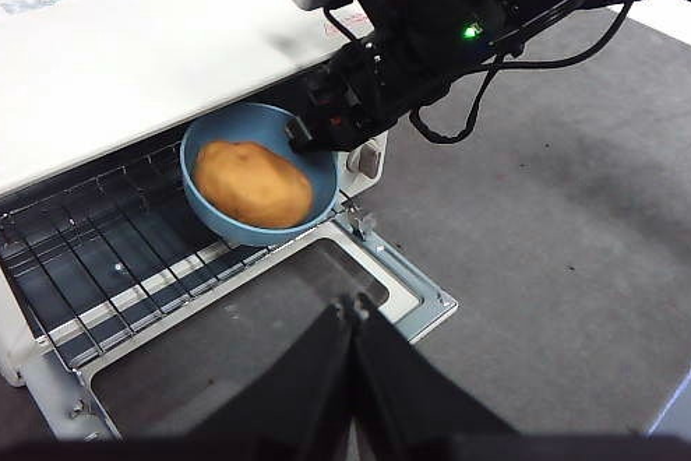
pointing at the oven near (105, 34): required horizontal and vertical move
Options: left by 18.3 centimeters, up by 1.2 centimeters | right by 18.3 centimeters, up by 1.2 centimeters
left by 18.3 centimeters, up by 1.2 centimeters
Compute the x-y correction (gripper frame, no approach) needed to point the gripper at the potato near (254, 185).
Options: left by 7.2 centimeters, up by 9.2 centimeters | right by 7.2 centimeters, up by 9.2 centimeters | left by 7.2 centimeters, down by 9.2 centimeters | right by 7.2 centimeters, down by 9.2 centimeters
left by 7.2 centimeters, down by 9.2 centimeters
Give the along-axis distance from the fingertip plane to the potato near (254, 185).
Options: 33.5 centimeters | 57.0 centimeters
33.5 centimeters
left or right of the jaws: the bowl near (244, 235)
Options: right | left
left
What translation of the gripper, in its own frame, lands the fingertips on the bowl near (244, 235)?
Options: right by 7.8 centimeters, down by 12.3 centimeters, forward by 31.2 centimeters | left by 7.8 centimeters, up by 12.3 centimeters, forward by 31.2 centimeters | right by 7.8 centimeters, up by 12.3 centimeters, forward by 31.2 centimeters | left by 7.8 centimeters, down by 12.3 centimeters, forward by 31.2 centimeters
left by 7.8 centimeters, down by 12.3 centimeters, forward by 31.2 centimeters
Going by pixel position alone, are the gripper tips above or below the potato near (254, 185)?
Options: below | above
below
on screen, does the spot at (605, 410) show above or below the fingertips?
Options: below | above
below
